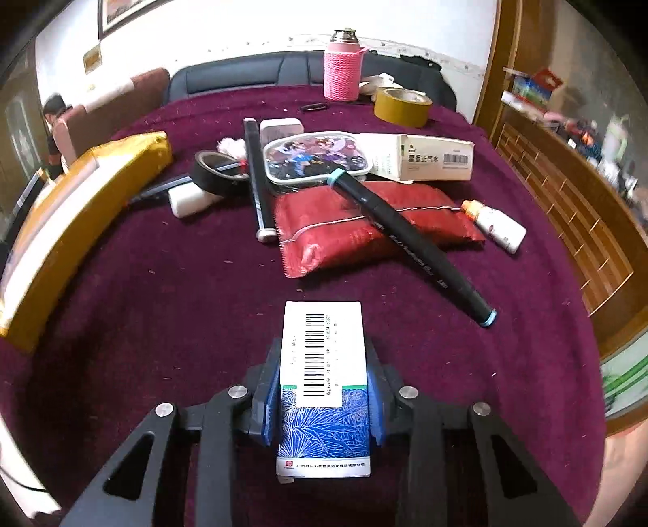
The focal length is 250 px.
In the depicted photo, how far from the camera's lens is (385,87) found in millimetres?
376

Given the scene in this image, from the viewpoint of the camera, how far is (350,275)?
16.8cm

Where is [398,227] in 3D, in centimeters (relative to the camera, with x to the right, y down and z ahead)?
(5.0, -3.4, 15.2)

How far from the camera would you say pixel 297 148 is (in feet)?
0.711

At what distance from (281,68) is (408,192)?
1.464 metres

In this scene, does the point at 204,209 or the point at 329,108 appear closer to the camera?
the point at 204,209

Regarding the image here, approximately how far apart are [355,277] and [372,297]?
0.018m

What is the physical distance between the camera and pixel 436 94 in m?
1.030

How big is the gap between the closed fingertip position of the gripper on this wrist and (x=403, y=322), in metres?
0.055

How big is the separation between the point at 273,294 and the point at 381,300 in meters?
0.070

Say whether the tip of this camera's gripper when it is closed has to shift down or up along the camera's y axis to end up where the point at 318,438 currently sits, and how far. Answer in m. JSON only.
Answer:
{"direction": "down", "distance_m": 0.022}

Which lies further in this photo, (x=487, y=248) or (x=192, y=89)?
(x=192, y=89)

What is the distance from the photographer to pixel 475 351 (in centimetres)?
13.5

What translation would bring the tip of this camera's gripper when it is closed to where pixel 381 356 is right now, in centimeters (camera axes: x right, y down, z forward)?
(3.3, 0.7, 0.5)

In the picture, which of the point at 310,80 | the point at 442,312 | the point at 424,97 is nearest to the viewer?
the point at 442,312

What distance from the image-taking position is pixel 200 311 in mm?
146

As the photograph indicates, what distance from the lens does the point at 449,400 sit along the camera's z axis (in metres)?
0.117

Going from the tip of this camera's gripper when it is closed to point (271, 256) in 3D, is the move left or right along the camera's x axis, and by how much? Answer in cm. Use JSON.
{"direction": "left", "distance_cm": 3.6}

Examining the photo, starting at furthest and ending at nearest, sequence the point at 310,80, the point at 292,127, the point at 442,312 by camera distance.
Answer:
1. the point at 310,80
2. the point at 292,127
3. the point at 442,312

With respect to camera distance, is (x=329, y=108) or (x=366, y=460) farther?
(x=329, y=108)

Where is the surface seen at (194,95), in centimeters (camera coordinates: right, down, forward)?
(-81.7, -119.7, 112.4)

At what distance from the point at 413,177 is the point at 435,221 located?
0.057 meters

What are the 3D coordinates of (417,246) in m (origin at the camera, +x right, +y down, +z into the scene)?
(0.062, -0.022, 0.151)

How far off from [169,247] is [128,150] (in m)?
0.237

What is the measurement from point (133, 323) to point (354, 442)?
0.159m

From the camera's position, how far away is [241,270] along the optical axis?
0.166 metres

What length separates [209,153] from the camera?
0.662 ft
